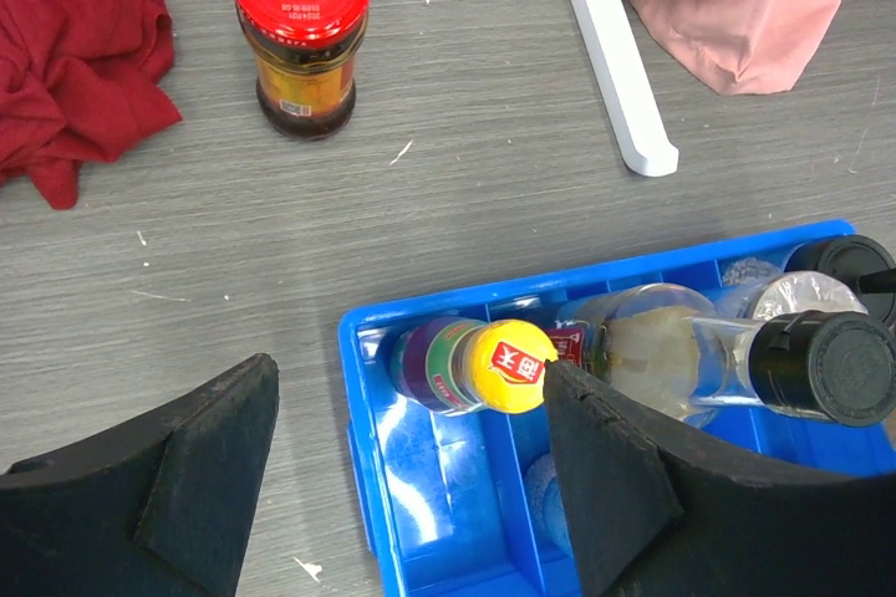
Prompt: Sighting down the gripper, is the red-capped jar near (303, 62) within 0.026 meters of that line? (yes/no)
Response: No

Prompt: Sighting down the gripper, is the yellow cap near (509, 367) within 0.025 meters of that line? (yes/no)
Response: No

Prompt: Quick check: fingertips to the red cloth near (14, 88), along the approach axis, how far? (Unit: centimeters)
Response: 18.8 centimeters

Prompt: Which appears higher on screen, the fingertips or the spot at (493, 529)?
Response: The fingertips

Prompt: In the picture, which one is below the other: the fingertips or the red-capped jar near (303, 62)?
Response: The fingertips

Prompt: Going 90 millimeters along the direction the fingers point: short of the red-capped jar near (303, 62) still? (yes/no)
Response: Yes

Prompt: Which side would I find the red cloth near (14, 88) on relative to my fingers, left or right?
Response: Left

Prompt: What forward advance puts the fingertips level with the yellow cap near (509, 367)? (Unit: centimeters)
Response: 2.0 centimeters

